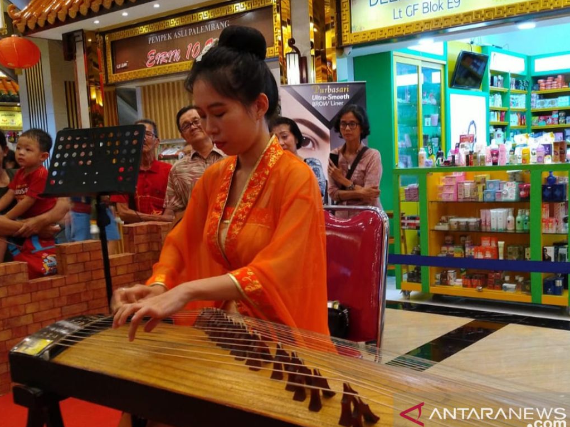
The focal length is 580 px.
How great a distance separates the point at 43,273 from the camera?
332cm

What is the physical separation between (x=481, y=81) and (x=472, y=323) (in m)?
5.62

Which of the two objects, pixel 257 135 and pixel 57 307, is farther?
pixel 57 307

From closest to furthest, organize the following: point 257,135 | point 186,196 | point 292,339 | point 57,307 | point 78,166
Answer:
point 292,339 < point 257,135 < point 78,166 < point 57,307 < point 186,196

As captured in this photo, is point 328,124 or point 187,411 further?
point 328,124

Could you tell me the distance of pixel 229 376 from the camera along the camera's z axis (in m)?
1.16

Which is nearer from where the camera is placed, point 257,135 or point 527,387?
point 527,387

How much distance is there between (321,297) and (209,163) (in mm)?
2127

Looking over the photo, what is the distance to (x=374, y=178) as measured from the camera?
15.0 ft

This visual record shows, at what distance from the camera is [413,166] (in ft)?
25.3

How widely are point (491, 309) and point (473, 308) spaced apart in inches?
6.0

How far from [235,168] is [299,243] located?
1.25ft

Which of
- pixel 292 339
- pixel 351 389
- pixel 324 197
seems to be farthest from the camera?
pixel 324 197

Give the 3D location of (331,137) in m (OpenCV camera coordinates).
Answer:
(0.40, -0.66, 5.02)

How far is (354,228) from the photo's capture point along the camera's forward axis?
2.20m

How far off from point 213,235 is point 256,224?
0.14m

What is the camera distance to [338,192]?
470 centimetres

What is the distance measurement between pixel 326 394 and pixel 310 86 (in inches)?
164

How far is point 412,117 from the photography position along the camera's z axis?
7.60m

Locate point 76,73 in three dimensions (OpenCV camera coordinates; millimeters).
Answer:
(-2977, -1992, 8246)

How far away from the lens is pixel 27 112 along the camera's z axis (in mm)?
9027

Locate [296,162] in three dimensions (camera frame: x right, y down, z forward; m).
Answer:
(0.03, -0.14, 1.66)

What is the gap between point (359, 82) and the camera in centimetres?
498
